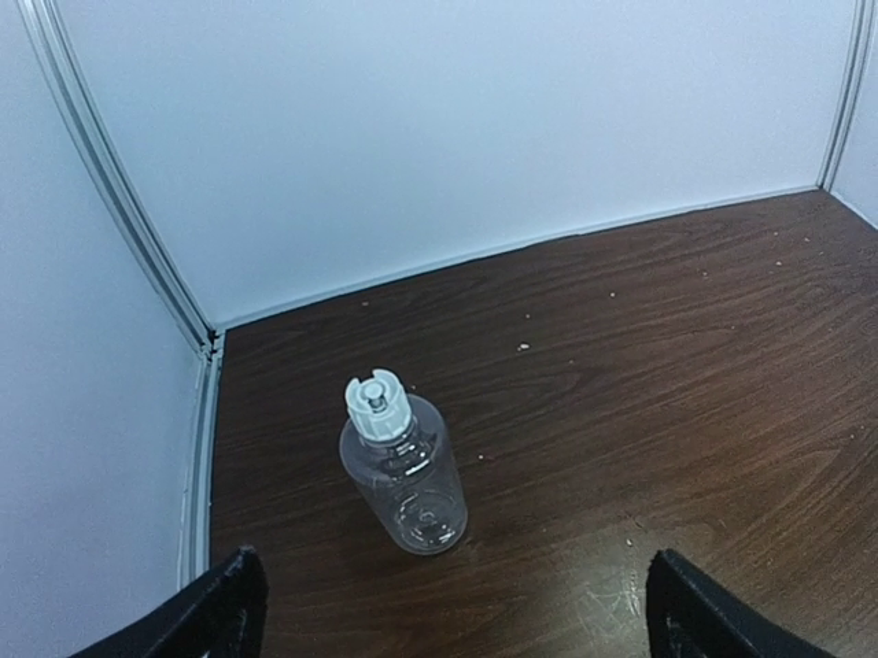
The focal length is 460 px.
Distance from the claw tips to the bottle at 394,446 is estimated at 16.1cm.
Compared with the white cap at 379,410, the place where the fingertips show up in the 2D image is lower.
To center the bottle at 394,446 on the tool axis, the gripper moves 3.4cm left and 6.9cm down.
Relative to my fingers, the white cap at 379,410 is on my left.
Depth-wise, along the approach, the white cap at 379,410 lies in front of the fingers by 14.1cm.
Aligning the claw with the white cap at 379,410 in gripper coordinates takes 4.0cm left and 4.5cm down.
